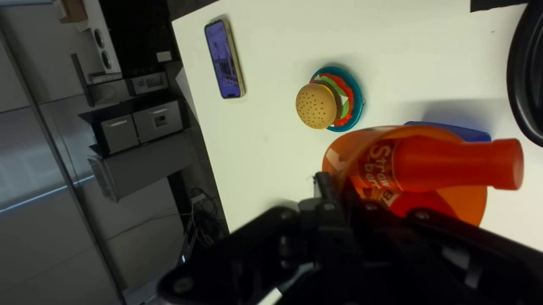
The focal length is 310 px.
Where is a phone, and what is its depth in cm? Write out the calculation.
Position in the image: (219, 39)
Edges: (215, 21), (233, 98)
Apparent span = sqrt((233 - 215)^2 + (98 - 21)^2) = 79 px
Real span ≈ 14.6 cm
Depth = focal length * real span / apparent span = 310 * 14.6 / 79 = 57.3 cm
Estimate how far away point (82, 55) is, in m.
2.495
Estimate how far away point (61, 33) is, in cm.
239.5
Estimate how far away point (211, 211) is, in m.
2.920
